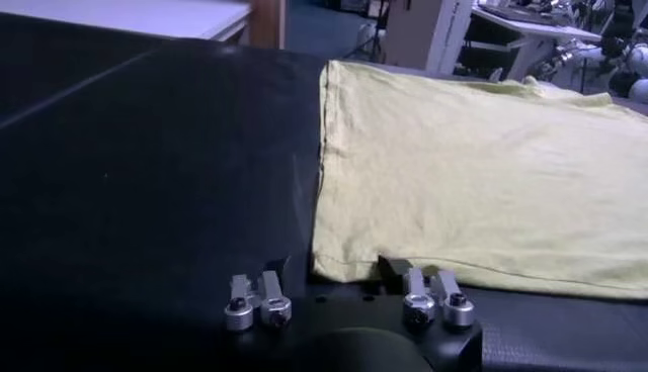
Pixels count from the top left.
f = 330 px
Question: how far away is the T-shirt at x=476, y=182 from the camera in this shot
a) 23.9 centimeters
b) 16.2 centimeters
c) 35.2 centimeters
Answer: c)

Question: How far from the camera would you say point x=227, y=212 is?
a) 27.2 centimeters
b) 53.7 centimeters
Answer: a)

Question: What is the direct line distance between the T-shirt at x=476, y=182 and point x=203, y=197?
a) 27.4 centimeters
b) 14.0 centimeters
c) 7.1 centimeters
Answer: a)

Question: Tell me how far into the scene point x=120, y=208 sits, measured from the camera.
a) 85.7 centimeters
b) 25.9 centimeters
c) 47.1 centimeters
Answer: b)

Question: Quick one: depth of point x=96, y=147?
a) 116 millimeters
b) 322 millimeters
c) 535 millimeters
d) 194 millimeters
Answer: b)

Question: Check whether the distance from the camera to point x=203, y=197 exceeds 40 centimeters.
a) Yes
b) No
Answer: b)

